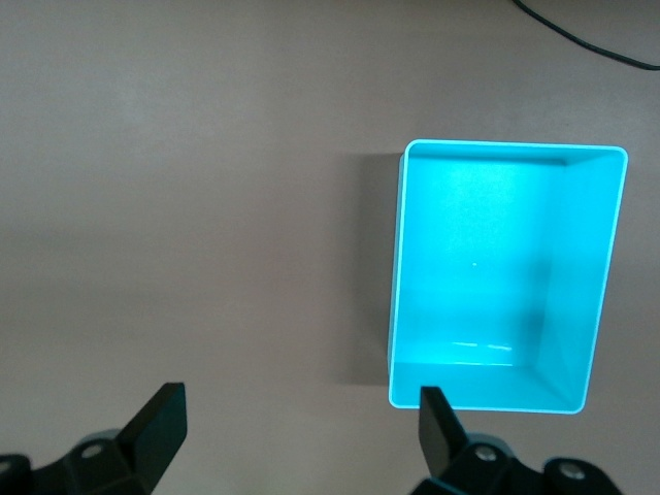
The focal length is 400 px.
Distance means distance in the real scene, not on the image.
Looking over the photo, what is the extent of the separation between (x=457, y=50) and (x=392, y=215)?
0.224m

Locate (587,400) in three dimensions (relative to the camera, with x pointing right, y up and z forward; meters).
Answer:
(0.382, -0.227, 0.592)

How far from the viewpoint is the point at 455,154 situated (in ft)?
1.655

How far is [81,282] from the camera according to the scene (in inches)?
22.45

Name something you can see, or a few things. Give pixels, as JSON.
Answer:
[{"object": "bin", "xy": [397, 309]}]

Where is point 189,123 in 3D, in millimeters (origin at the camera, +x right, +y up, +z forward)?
(-189, 166, 525)

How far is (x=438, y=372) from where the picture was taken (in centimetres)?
56.1

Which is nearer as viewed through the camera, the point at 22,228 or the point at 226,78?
the point at 226,78

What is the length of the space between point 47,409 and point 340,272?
0.504 metres

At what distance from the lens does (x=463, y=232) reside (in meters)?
0.546

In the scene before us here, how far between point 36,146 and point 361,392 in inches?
22.42

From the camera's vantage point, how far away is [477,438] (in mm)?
601

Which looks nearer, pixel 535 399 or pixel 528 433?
pixel 535 399

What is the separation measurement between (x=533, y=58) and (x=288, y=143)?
1.087 feet

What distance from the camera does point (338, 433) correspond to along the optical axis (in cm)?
61.0

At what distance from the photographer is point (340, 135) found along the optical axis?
20.65 inches

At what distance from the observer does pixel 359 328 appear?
576mm

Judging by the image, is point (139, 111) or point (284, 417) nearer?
point (139, 111)
